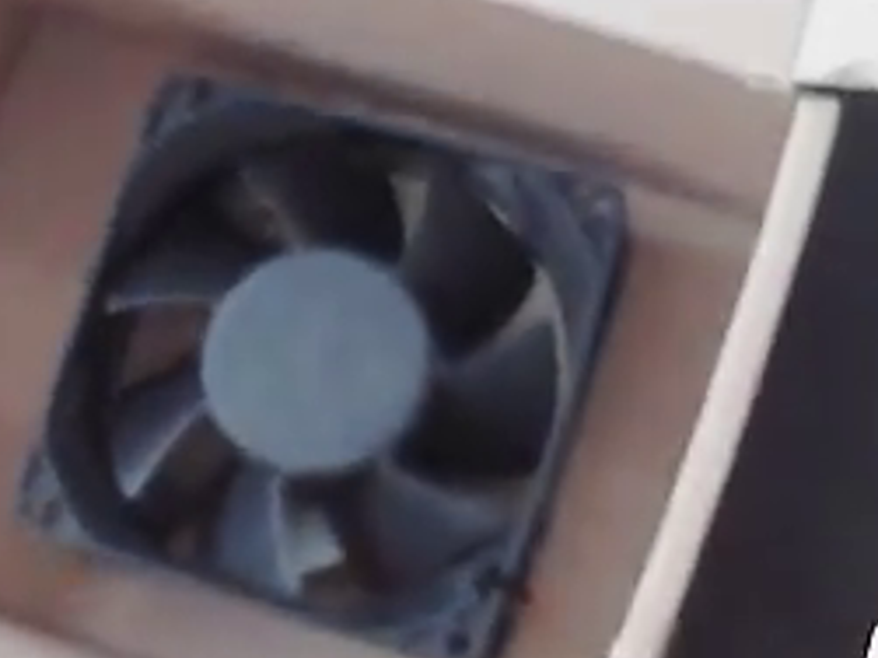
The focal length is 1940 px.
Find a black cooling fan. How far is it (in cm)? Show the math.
Position in the image: (330, 355)
Edge pixels: (90, 283), (566, 436)
Size in pixels = √((566 - 90)² + (436 - 283)²) = 500 px
Physical size ≈ 9.2 cm
Depth = focal length · physical size / size in pixels = 1940 · 9.2 / 500 = 35.7 cm
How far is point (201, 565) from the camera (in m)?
0.359
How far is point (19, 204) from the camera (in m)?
0.402
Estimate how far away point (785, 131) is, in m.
0.295
